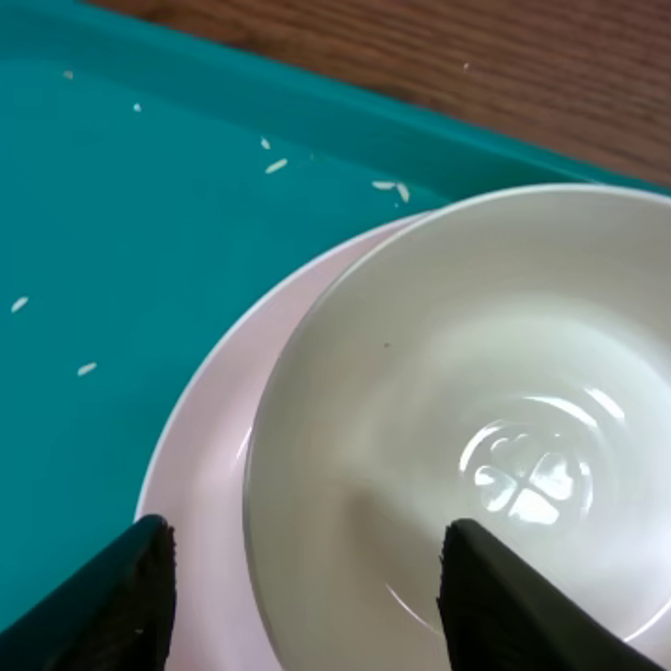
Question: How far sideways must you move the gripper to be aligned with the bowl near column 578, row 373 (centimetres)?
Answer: 6.3 to the right

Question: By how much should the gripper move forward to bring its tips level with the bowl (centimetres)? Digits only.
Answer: 5.1

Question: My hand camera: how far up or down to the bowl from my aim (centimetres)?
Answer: 0.5 up

